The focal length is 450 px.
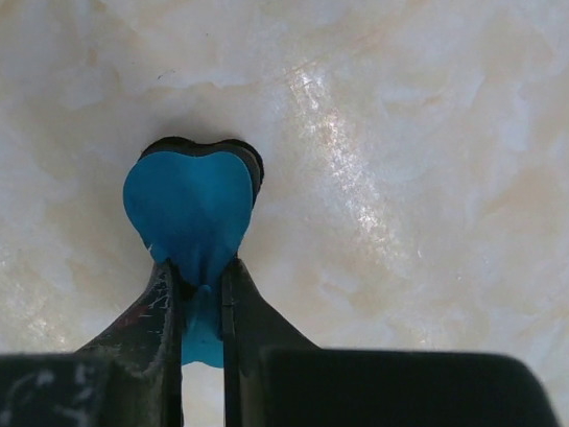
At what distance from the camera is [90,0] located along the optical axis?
0.12 m

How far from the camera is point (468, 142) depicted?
15.7cm

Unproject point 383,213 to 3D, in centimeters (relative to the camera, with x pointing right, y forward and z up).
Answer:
(3.3, 15.9, 0.0)

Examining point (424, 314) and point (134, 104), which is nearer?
point (134, 104)

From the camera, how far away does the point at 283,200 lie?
0.495ft

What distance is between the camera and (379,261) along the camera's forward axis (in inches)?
6.50

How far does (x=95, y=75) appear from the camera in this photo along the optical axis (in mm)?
126

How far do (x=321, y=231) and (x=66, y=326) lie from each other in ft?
0.31

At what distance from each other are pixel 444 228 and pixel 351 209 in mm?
35

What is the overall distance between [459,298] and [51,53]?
0.16 metres

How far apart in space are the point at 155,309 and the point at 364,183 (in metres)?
0.09

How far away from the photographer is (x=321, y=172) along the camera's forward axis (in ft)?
0.49

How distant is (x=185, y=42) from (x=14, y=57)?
0.05 meters

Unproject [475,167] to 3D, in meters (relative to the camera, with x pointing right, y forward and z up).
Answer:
(0.063, 0.160, 0.016)

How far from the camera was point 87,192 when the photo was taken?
0.14 metres

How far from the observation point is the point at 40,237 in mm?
139

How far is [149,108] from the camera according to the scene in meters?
0.13

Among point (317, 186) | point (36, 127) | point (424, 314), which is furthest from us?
point (424, 314)

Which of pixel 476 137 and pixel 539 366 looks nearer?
pixel 476 137

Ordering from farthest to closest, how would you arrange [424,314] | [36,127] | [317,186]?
[424,314] → [317,186] → [36,127]

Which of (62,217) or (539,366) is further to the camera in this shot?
(539,366)

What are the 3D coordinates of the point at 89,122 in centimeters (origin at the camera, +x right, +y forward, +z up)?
(-5.9, 13.0, 2.8)

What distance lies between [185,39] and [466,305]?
13.8 centimetres
